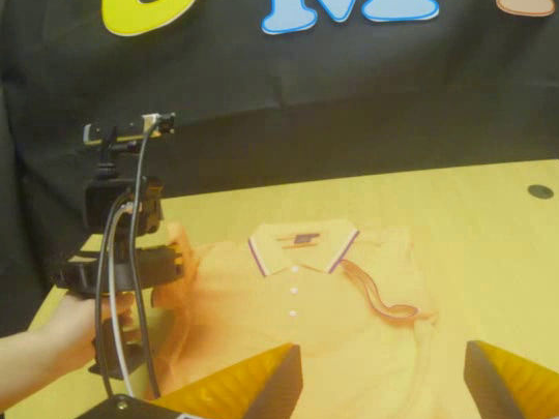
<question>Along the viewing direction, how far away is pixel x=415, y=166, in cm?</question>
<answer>65.7</answer>
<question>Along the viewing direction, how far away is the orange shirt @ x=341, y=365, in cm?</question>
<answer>31.7</answer>
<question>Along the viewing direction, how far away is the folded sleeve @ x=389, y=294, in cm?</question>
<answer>36.6</answer>
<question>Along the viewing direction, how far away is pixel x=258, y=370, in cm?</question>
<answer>12.4</answer>
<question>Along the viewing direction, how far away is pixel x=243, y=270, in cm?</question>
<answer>48.1</answer>
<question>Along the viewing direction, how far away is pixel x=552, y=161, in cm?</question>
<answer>55.5</answer>
